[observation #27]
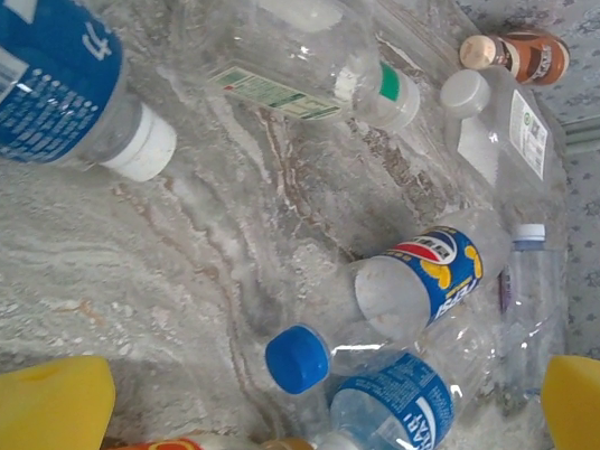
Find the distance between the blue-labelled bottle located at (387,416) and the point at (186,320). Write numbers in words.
Five inches
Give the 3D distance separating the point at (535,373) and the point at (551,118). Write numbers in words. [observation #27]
Sixteen inches
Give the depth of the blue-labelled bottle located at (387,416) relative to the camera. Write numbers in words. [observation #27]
Ten inches
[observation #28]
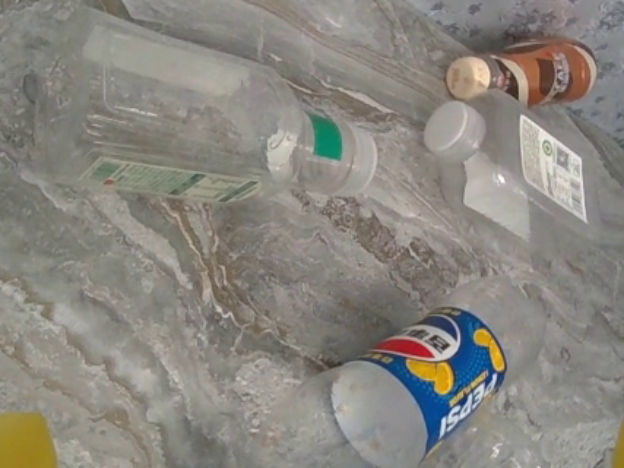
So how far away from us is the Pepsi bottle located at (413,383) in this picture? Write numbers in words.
Ten inches
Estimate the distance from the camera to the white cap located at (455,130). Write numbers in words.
Fifteen inches
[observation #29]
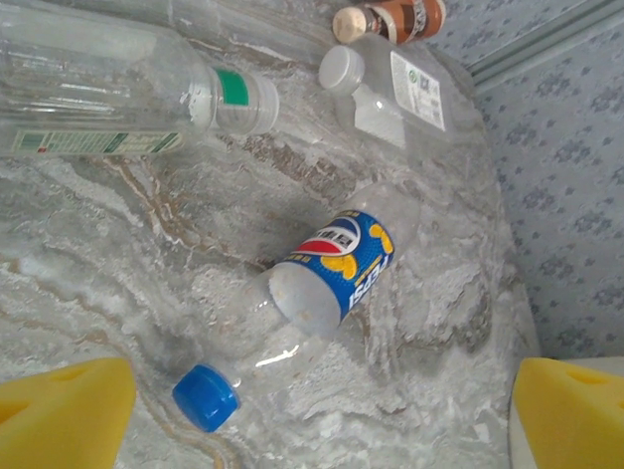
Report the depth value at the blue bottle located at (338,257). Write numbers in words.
Ten inches
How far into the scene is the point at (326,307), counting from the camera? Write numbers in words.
Nine inches
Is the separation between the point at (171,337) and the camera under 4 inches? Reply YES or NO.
NO
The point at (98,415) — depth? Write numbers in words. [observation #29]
Three inches
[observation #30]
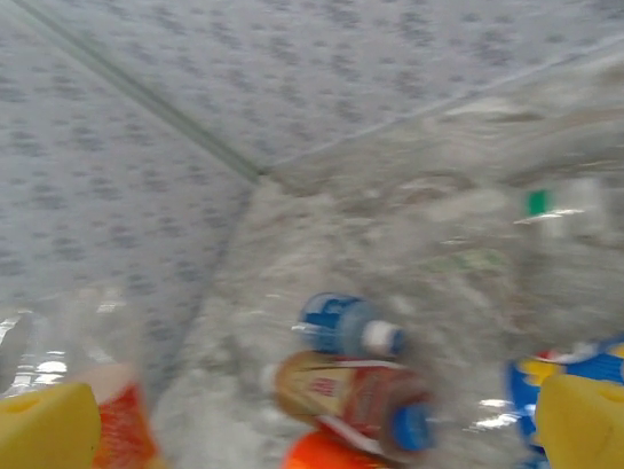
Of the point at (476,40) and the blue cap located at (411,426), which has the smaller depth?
The blue cap located at (411,426)
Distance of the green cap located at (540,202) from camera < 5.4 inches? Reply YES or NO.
NO
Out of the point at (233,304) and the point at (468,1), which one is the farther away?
The point at (233,304)
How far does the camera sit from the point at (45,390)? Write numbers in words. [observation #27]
Three inches
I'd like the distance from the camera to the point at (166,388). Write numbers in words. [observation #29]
Nine inches
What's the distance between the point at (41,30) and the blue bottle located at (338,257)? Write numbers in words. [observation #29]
Seven inches
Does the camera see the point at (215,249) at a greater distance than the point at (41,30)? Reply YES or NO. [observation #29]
YES
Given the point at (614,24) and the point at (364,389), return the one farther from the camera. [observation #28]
The point at (614,24)
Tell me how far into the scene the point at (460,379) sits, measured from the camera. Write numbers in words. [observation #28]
Eleven inches
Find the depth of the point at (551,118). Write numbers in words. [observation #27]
Twenty-six inches
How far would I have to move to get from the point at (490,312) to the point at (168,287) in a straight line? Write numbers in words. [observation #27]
Fourteen inches
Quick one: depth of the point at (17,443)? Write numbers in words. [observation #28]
Three inches
